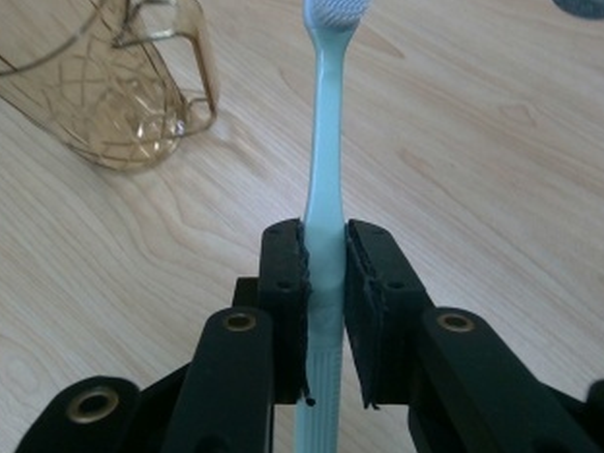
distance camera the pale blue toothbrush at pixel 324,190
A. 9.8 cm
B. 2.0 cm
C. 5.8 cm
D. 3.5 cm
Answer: A
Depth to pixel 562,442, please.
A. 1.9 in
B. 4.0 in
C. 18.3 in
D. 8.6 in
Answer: A
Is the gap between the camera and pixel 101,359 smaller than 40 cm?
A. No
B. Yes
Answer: B
